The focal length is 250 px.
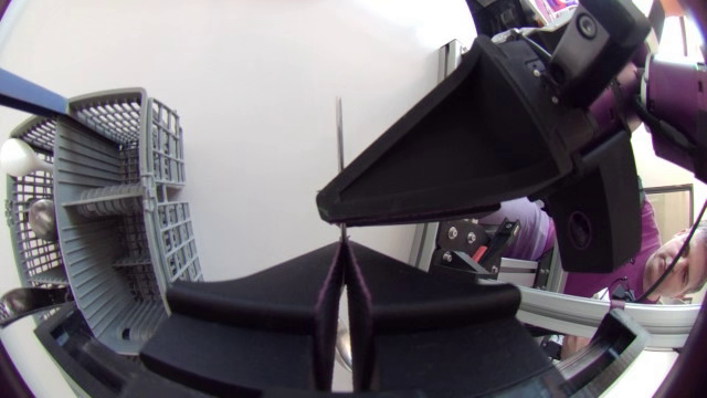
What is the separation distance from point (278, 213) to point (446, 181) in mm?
194

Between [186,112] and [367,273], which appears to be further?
[186,112]

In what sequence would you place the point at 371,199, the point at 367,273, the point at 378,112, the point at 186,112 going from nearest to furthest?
1. the point at 367,273
2. the point at 371,199
3. the point at 186,112
4. the point at 378,112

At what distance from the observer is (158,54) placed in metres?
0.194

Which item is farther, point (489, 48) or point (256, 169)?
point (256, 169)

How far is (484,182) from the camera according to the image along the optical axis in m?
0.068

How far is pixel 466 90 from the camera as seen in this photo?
0.080 m

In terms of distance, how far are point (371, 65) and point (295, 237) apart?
228 millimetres

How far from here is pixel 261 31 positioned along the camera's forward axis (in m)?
0.243

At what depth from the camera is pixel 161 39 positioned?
0.195 meters

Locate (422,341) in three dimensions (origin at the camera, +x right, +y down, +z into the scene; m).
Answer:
(0.013, 0.027, 0.034)

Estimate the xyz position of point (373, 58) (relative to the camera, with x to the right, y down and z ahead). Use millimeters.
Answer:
(40, -161, 301)

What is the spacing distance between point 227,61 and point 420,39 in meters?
0.289

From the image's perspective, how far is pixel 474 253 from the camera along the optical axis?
29.0cm

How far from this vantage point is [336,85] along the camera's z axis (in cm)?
27.7

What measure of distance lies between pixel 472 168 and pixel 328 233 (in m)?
0.205

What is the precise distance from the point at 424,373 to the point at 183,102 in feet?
0.894

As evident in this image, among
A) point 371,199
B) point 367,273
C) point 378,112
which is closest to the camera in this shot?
point 367,273

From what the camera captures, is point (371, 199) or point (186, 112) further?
point (186, 112)

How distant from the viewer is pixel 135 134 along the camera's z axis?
15.8 cm

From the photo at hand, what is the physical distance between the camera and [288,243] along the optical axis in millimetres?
245

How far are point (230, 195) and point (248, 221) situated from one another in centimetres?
3.1

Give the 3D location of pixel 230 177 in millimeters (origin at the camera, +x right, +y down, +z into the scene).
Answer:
(-109, -3, 226)
